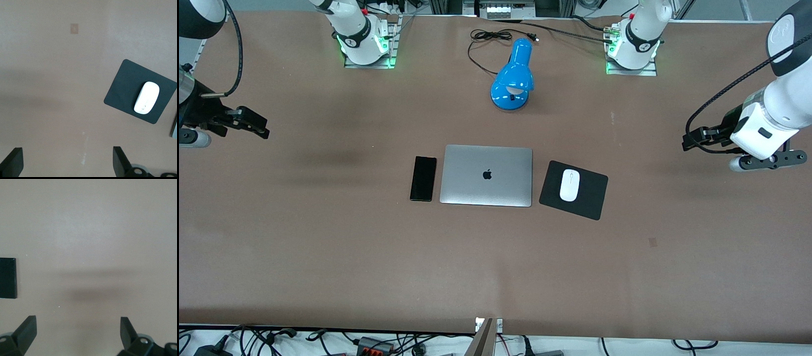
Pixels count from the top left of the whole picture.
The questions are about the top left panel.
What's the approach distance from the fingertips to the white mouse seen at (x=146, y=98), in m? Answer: 0.332 m.
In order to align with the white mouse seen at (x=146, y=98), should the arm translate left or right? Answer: Pretty sure it's right.
